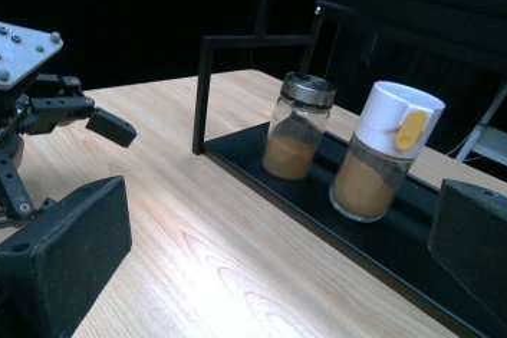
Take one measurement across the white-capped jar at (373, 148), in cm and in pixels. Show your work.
Actual size ≈ 5.2 cm
Opposite edges: (350, 137), (409, 166)
Apparent size = √((409 - 350)² + (166 - 137)²) = 66 px
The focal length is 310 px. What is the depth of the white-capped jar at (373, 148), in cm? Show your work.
Depth = focal length × actual size / apparent size = 310 × 5.2 / 66 = 24.4 cm
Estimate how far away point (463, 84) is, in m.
1.868
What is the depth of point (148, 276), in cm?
21.4
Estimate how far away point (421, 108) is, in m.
0.215
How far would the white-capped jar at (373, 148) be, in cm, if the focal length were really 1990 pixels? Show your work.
Depth = focal length × actual size / apparent size = 1990 × 5.2 / 66 = 156.8 cm
